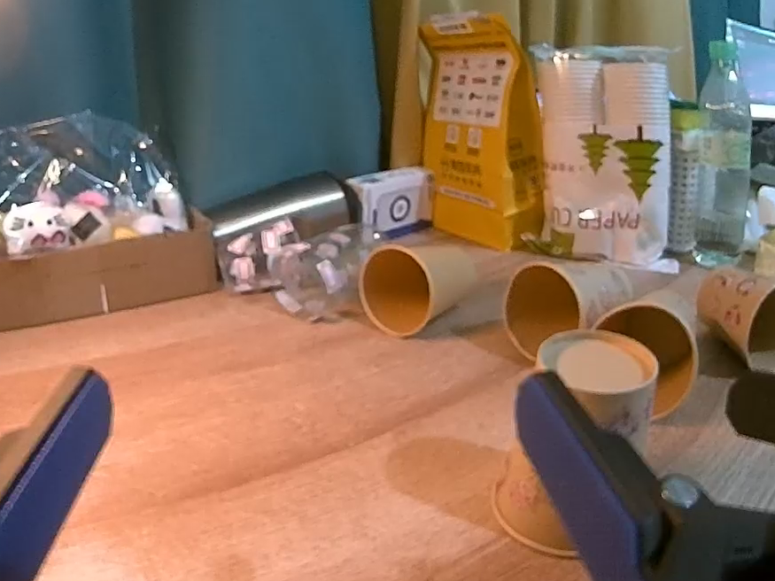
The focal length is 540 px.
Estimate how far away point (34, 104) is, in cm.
47.9
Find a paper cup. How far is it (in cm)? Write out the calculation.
Pixel: (408, 283)
Opposite edges: (366, 313), (455, 246)
Size in pixels = √((455 - 366)² + (313 - 246)²) = 111 px
Actual size ≈ 9.0 cm
Depth = focal length · actual size / size in pixels = 540 · 9.0 / 111 = 43.8 cm
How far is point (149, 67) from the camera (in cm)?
55.5
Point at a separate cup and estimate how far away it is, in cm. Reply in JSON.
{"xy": [551, 299], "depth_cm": 37.0}
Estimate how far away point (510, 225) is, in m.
0.575
